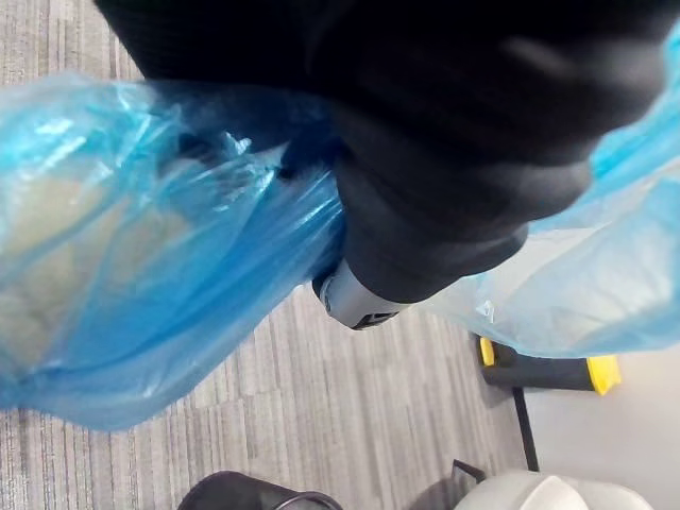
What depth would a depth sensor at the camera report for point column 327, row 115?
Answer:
8.4 centimeters
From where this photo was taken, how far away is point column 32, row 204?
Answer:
8.2 centimeters
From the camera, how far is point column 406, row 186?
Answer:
6.6 centimeters
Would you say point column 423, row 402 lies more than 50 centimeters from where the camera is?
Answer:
Yep
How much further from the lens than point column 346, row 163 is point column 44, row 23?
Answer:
47.5 centimeters
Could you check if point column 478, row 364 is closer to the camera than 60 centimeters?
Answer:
Nope
